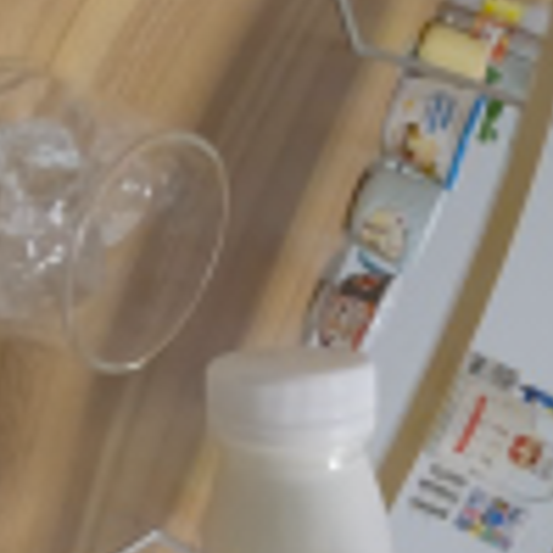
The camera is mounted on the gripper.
Prompt: Work out which of pixel (2, 125) and pixel (220, 170) is closer to the camera.
Response: Closer: pixel (2, 125)

Prompt: Which one's further back, pixel (432, 304) or pixel (209, 64)?
Response: I think pixel (432, 304).

Prompt: Is pixel (270, 187) in front of pixel (187, 36), as seen from the camera? Reply YES or NO.
Response: NO

Prompt: Can you tell how far pixel (125, 282) is from the camera? Report lengths in inches. A rough figure will do.
Response: The depth is 6 inches.

Prompt: What's the as-the-crow-flies distance from pixel (2, 125) to pixel (432, 304)? Report lengths in inches. A rough figure will do.
Response: It comes to 77 inches.

